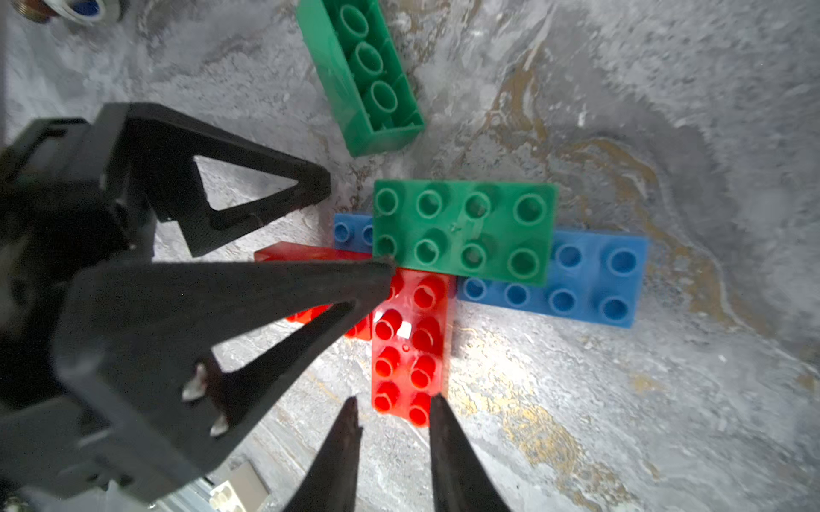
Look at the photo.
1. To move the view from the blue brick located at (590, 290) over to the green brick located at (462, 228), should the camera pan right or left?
left
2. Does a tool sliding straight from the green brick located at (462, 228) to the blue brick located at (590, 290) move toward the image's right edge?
yes
